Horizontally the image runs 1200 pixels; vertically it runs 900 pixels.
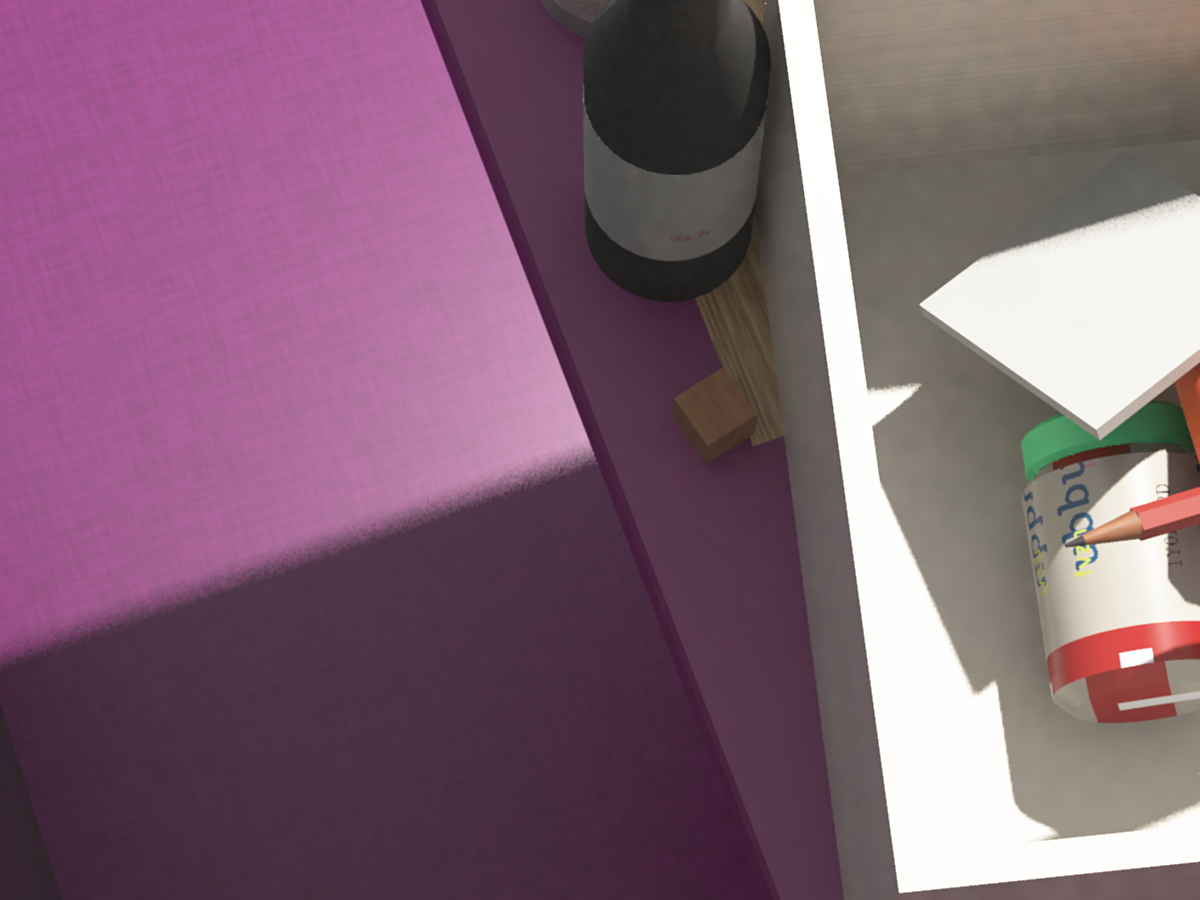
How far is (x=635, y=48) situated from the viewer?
102.9 cm

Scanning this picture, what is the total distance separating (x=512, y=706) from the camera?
6.261ft

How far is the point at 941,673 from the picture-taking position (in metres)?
1.140

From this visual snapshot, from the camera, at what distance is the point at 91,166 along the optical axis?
6.605ft

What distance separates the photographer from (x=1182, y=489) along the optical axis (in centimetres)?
109.9

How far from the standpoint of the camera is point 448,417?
1.963 m

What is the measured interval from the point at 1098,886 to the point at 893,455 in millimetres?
233

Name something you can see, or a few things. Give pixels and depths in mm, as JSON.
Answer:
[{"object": "jar", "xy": [1115, 590], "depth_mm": 1085}]

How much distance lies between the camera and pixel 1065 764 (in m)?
1.130

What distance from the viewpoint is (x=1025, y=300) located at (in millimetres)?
1111

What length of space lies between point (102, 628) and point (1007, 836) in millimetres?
906

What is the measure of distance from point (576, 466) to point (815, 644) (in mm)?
830

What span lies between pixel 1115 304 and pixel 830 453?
0.447ft

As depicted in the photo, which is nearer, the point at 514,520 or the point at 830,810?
the point at 830,810

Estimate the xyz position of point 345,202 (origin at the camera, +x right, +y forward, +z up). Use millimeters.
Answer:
(-153, 2006, 149)

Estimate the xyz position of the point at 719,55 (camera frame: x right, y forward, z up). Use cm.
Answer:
(3.7, 102.9, 12.2)

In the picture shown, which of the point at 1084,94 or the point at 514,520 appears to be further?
the point at 514,520

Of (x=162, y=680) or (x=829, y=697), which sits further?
(x=162, y=680)
